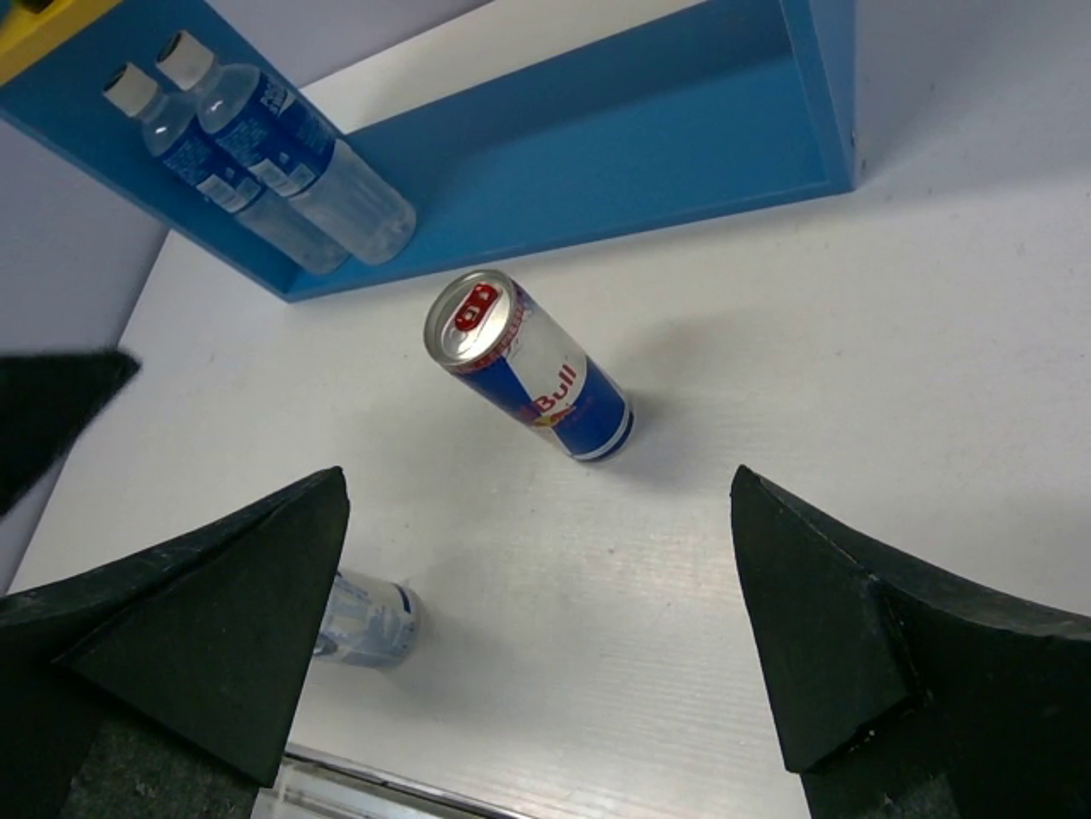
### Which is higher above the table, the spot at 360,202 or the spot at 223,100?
the spot at 223,100

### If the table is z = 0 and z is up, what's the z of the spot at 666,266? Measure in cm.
0.0 centimetres

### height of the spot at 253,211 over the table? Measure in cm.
9.9 centimetres

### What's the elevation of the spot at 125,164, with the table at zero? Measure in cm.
17.4 centimetres

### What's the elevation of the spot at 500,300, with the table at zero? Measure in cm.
13.0 centimetres

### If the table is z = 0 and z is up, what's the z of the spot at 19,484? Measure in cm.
22.6 centimetres

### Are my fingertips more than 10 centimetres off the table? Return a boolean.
true

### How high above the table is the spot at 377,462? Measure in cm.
0.0 centimetres

